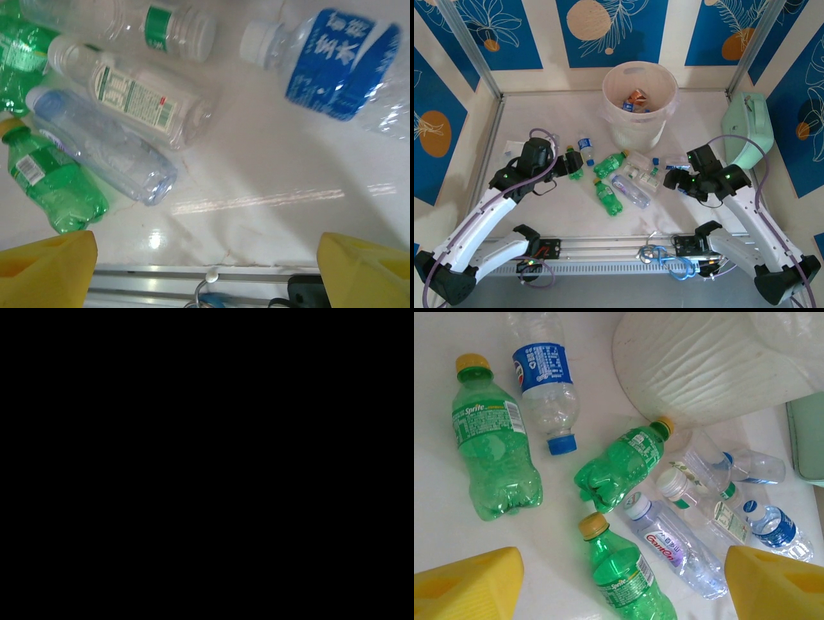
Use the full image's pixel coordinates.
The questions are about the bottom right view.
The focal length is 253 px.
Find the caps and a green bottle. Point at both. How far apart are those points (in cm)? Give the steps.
Caps: pixel (561, 445), depth ≈ 27.4 cm
Green bottle: pixel (494, 462), depth ≈ 21.3 cm
Offset in the image plane ≈ 4.8 cm
Depth offset = 27.4 - 21.3 = 6.1 cm
Total distance = sqrt(offset in the image plane^2 + depth offset^2) = sqrt(4.8^2 + 6.1^2) = 7.8 cm
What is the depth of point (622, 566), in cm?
25.6
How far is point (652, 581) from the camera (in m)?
0.270
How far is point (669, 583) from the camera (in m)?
0.350
